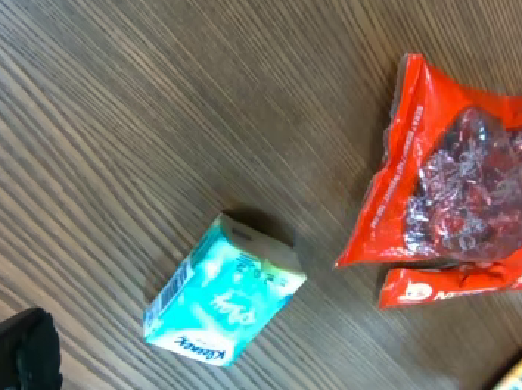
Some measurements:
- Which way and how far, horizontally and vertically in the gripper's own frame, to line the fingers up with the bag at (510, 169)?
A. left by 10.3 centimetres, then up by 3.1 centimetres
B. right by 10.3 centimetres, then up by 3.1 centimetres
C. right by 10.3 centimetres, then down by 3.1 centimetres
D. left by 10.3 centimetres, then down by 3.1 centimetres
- C. right by 10.3 centimetres, then down by 3.1 centimetres
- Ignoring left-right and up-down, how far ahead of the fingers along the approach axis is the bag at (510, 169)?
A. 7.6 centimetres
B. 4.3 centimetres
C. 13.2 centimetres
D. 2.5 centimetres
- C. 13.2 centimetres
